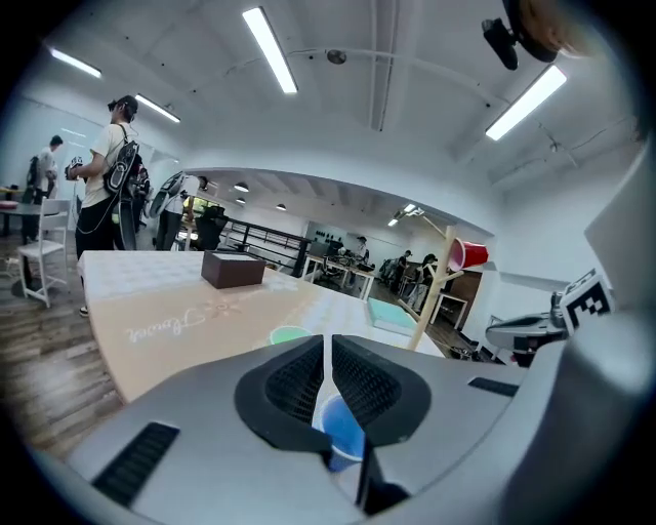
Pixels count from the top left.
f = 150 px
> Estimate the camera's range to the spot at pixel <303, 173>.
Approximately 299.7 cm
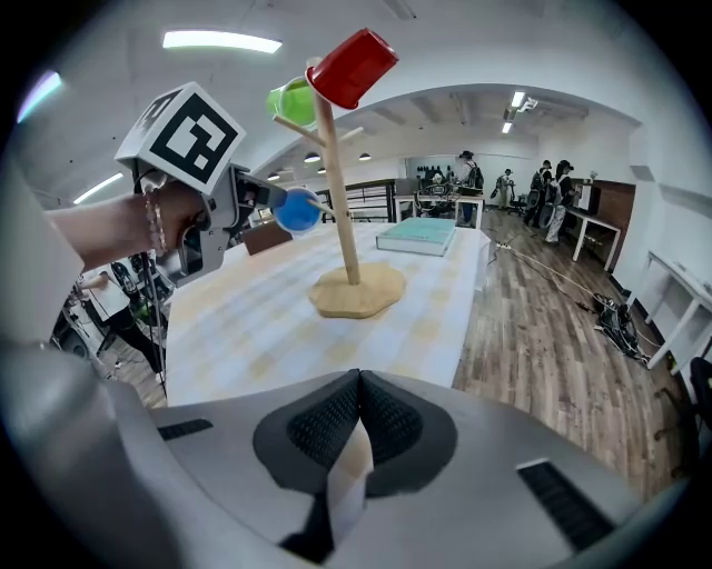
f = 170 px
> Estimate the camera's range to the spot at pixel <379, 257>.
Approximately 38.7 cm
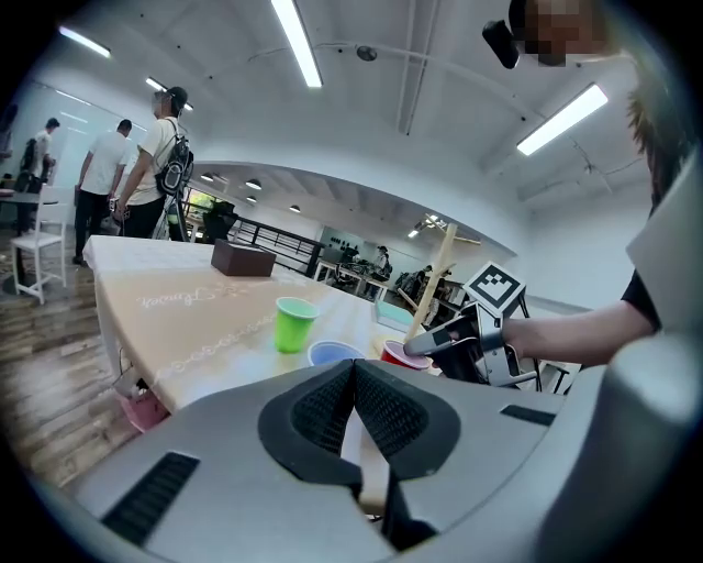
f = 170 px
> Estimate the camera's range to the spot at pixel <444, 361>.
Approximately 21.2 cm
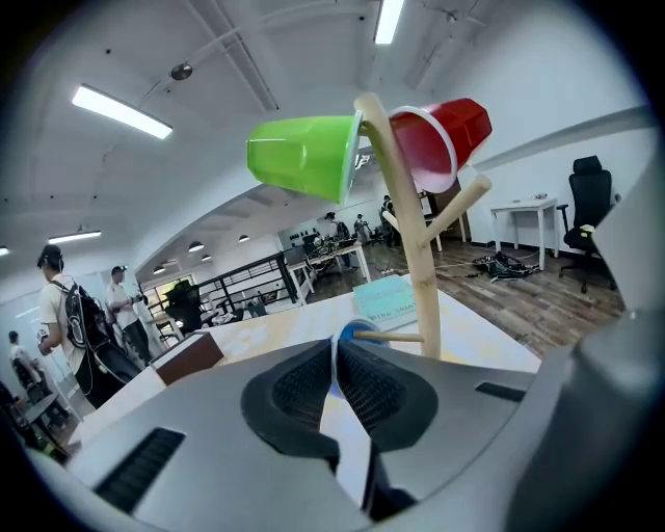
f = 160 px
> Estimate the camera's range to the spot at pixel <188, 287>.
Approximately 199.0 cm
